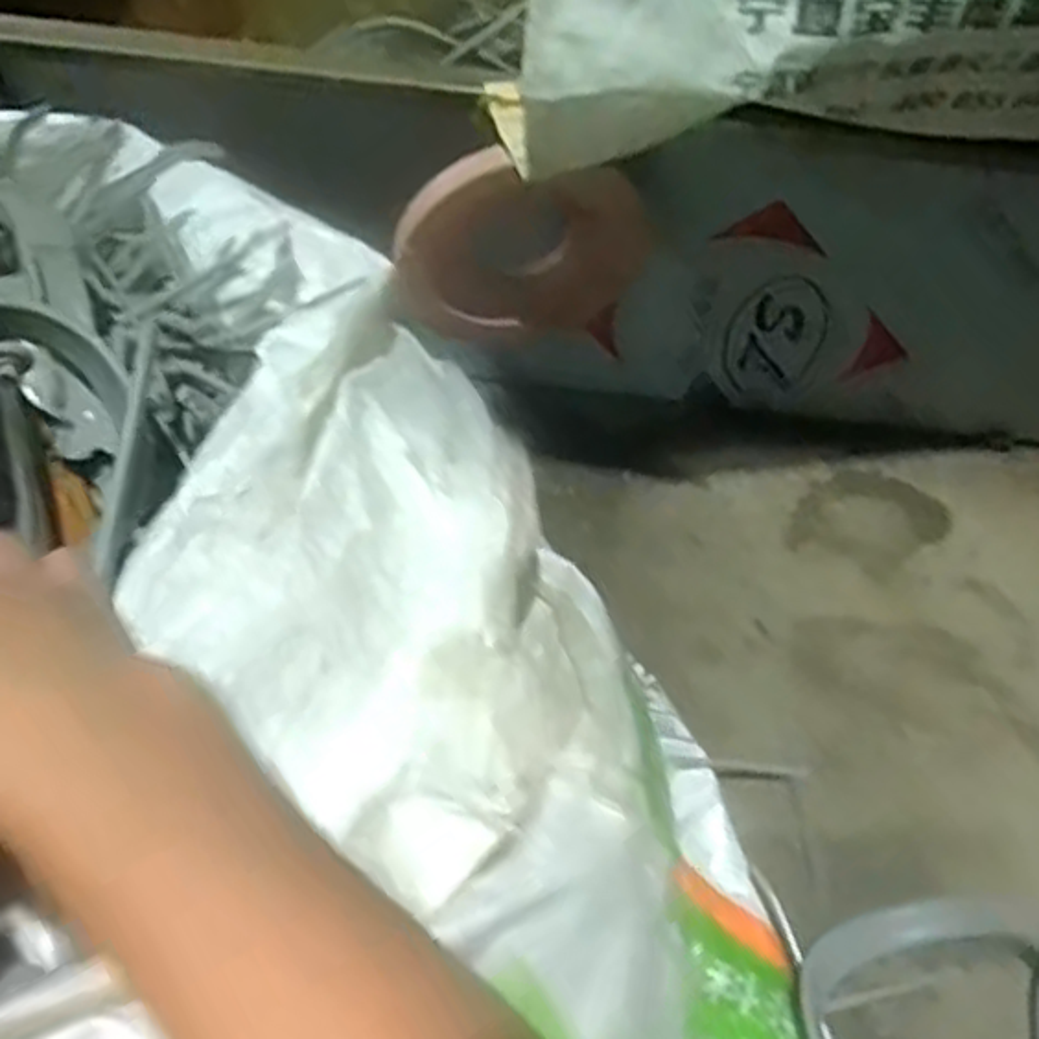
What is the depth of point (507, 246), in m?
0.667
